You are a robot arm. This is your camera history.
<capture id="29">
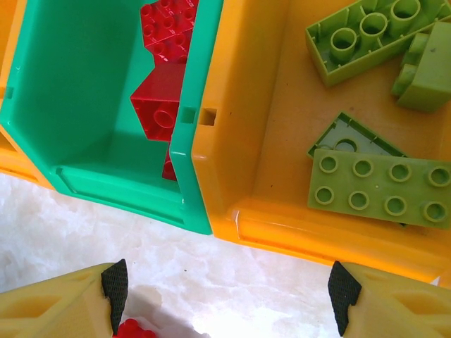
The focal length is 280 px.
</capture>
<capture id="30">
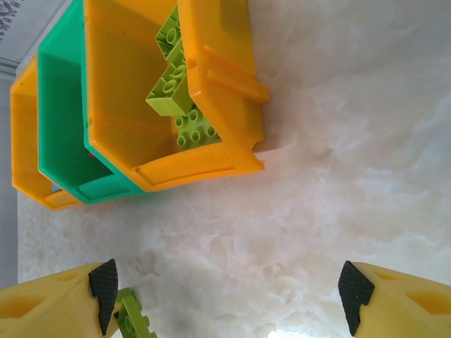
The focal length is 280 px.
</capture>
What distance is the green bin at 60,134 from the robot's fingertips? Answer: I'd put it at 0.287 m.
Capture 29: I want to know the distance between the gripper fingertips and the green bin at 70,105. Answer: 0.156 m from the fingertips.
